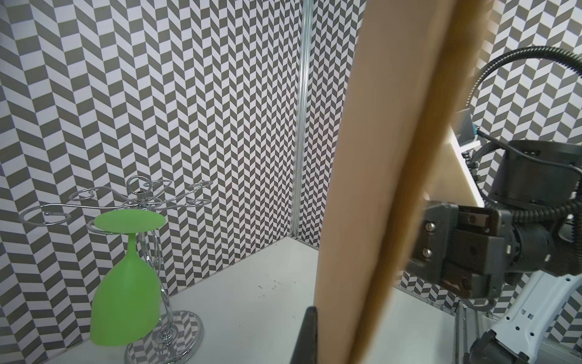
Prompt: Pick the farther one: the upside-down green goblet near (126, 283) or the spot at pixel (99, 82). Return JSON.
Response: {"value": "spot at pixel (99, 82)"}

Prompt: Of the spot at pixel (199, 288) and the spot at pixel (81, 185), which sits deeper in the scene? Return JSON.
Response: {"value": "spot at pixel (199, 288)"}

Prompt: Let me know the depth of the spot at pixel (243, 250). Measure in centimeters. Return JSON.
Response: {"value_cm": 80.6}

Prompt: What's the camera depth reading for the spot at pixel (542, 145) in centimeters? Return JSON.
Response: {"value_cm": 18.1}

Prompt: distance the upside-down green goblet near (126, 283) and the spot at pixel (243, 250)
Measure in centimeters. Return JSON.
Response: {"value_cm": 51.3}

